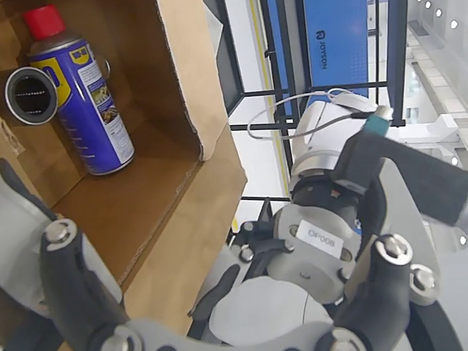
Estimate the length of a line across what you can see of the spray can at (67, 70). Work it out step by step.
True size ~ 19.3 cm
Endpoints: (36, 9), (118, 168)
Apparent size = sqrt((118 - 36)**2 + (168 - 9)**2) = 179 px
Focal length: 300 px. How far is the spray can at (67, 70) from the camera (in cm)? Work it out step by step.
Depth = focal length * true size / apparent size = 300 * 19.3 / 179 = 32.3 cm
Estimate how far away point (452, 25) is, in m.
5.539
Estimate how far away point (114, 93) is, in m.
0.452
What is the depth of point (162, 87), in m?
0.467
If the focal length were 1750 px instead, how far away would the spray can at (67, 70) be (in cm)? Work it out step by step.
Depth = focal length * true size / apparent size = 1750 * 19.3 / 179 = 188.7 cm
